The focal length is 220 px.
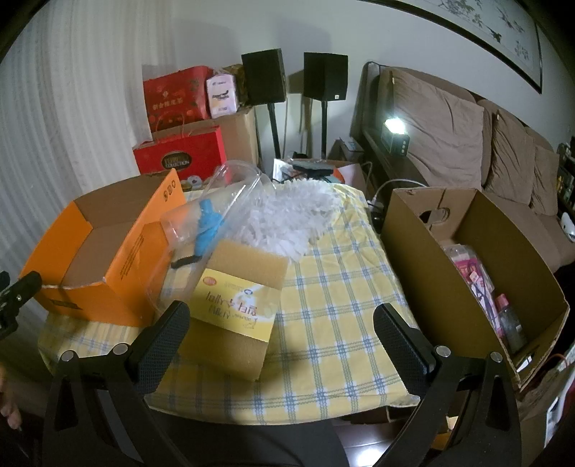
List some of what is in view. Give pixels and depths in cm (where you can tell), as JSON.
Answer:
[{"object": "yellow-labelled carton", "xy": [237, 305], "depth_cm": 17.3}, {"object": "brown cardboard box", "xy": [432, 278], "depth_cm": 23.1}, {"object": "orange box", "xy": [107, 259]}, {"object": "clear plastic container", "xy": [216, 212]}]

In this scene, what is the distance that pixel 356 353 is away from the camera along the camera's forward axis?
19.6 centimetres

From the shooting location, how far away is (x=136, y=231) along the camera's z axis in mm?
214

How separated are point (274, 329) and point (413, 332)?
0.572 ft

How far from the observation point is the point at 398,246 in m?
0.313

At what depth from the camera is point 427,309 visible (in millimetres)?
238

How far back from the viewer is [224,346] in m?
0.151

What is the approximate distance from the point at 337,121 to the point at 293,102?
25.3cm

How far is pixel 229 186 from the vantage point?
1.051 ft

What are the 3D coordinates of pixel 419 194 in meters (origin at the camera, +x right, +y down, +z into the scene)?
(0.239, -0.076, 0.324)

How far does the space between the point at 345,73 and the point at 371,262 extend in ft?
2.800

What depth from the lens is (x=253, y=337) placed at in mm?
159

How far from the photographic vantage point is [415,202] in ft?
1.090

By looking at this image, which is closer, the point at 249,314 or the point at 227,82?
the point at 249,314

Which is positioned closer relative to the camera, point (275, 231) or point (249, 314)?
point (249, 314)

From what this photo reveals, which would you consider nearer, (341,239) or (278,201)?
(278,201)

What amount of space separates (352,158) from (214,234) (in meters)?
0.795

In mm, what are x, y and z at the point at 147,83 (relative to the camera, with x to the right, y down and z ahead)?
(-475, -544, 524)
